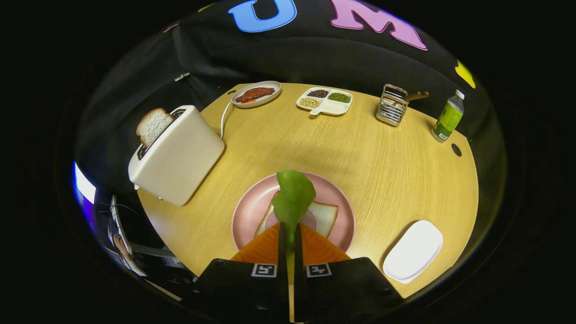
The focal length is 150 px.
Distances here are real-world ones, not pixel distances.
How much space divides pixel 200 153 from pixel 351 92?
54.1cm

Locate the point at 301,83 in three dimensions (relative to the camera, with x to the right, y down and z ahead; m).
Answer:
(0.041, -0.433, 0.558)

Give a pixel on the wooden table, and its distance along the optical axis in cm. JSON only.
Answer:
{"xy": [360, 153], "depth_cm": 28.9}

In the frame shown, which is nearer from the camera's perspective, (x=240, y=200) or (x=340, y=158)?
(x=240, y=200)

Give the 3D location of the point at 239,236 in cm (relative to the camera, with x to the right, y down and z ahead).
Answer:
(-8.8, 13.2, 21.0)

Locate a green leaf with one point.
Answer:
(294, 198)

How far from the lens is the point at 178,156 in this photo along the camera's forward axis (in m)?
0.236

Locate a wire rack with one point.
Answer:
(393, 105)

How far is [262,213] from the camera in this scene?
24.1 centimetres

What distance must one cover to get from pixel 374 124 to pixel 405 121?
0.129m

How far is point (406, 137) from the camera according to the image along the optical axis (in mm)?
294

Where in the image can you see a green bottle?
(448, 118)

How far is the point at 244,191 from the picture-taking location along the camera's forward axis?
28.5cm

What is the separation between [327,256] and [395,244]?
0.194 meters

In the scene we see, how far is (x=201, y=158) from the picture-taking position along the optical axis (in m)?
0.293

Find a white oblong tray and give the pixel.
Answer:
(413, 251)

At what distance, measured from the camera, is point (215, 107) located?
0.534 metres

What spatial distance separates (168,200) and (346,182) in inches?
15.21

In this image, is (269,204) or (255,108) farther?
(255,108)

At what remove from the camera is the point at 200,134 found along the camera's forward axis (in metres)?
0.266

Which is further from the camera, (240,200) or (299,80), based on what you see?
(299,80)

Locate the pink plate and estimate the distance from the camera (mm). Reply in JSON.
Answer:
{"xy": [252, 202], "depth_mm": 249}

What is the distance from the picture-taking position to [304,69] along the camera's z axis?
1.586ft
